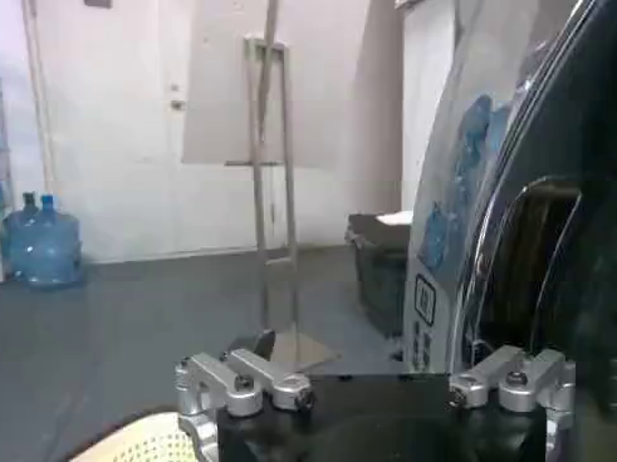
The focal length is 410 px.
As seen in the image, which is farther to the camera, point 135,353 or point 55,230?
point 55,230

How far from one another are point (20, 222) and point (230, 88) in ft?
5.917

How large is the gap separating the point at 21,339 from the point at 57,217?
3.079 feet

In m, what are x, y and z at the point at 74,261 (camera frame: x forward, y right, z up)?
(2.481, -1.340, -0.179)

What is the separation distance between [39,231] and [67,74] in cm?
106.8

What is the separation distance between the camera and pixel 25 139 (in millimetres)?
2706

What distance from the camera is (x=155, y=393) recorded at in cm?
124.3

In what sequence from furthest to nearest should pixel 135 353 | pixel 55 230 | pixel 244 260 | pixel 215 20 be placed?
pixel 244 260, pixel 55 230, pixel 135 353, pixel 215 20

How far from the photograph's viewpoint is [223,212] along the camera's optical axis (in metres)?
3.157

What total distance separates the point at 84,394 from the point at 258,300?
37.56 inches

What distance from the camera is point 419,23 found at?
171.6 centimetres

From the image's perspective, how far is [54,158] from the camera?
279.2 centimetres

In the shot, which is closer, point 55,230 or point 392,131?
point 55,230

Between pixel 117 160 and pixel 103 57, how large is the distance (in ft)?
2.179

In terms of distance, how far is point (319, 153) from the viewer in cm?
151.8

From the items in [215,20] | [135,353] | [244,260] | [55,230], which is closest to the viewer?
[215,20]

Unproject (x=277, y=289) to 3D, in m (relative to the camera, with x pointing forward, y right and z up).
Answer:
(2.252, -0.164, -0.317)

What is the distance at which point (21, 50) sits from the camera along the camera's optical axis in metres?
2.634

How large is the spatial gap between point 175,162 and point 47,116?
2.613 feet

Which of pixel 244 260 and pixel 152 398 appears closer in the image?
pixel 152 398

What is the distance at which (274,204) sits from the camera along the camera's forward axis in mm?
3144

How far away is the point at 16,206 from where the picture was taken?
2.729 m

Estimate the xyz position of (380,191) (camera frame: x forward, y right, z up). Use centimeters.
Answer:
(320.0, 57.0, 31.0)
